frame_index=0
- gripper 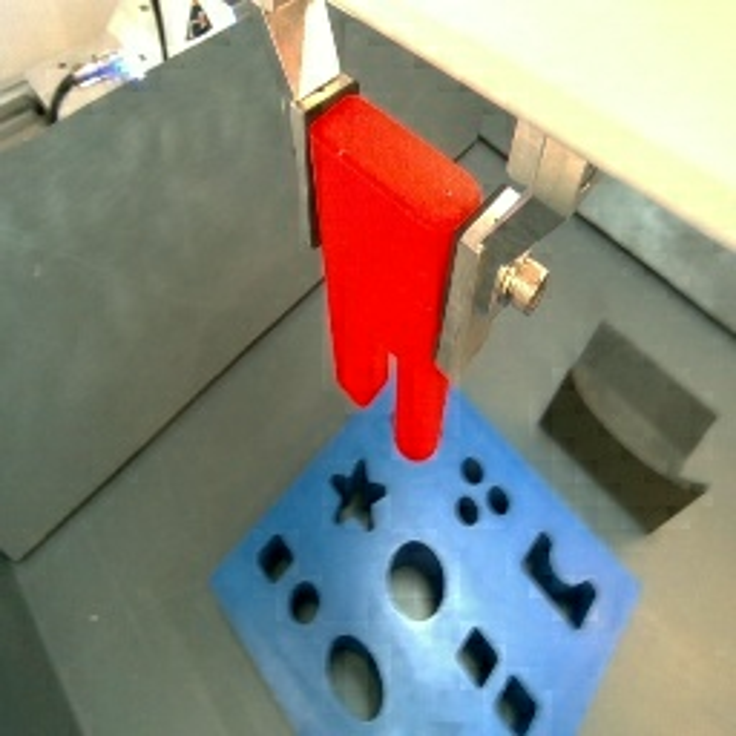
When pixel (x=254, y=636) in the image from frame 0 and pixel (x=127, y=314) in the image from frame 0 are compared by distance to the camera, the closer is pixel (x=254, y=636) in the image from frame 0.
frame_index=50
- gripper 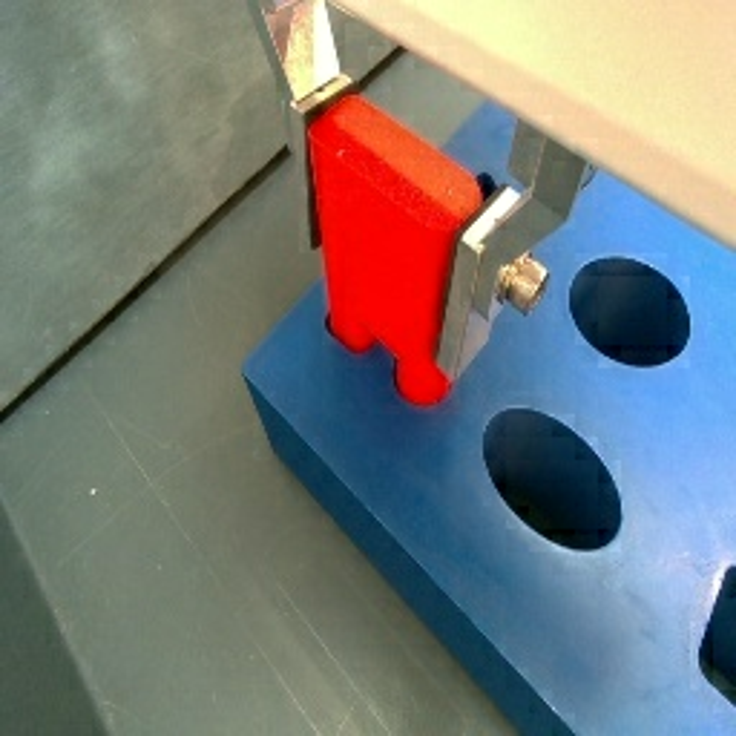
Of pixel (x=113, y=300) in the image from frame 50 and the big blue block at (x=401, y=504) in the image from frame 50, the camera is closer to the big blue block at (x=401, y=504) in the image from frame 50.
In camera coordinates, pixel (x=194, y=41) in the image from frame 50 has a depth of 290 mm.
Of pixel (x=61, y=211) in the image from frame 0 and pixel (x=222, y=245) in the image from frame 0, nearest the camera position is pixel (x=61, y=211) in the image from frame 0.
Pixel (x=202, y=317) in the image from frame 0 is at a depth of 433 mm.
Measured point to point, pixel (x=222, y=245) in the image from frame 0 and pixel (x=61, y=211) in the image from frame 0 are 133 mm apart.
